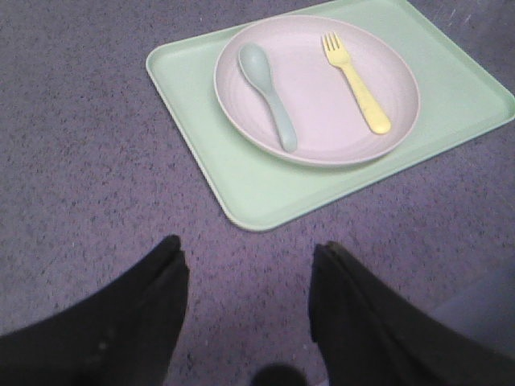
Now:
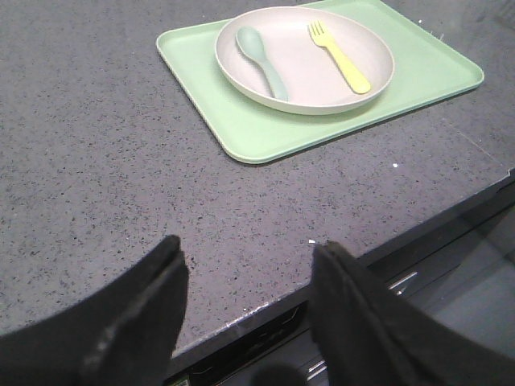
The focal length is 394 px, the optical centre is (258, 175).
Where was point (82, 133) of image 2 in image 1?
[63, 189]
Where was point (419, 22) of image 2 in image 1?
[447, 28]
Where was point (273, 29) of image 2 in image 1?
[281, 41]
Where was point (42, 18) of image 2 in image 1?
[14, 23]
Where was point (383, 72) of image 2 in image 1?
[405, 106]
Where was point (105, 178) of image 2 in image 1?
[90, 252]
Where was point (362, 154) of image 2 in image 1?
[378, 214]
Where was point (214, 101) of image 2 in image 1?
[213, 143]
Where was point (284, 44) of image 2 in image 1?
[292, 62]
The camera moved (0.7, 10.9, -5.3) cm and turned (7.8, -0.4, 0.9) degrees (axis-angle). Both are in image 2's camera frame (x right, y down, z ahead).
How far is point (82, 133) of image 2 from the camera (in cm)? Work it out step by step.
Match in image 1: (63, 189)
Lens distortion: small
Without the rotation = (63, 189) rotated by (-7.8, 0.4, -0.9) degrees = (64, 246)
Shift in y = 246 - 133 = 113 px
Pixels from centre = 246 - 175 = 71 px
Depth = (focal length × move down - pixels from centre × move ahead) / shift = (394 × 10.9 - 71 × (-5.3)) / 113 = (4294.6 - (-376.3)) / 113 = 4670.9 / 113 = 41.3 cm
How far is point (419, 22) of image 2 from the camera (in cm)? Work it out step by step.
Match in image 1: (447, 28)
Lens distortion: small
Without the rotation = (447, 28) rotated by (-7.8, 0.4, -0.9) degrees = (441, 83)
Shift in y = 83 - 22 = 61 px
Pixels from centre = 83 - 175 = -92 px
Depth = (focal length × move down - pixels from centre × move ahead) / shift = (394 × 10.9 - (-92) × (-5.3)) / 61 = (4294.6 - 487.6) / 61 = 3807 / 61 = 62.4 cm
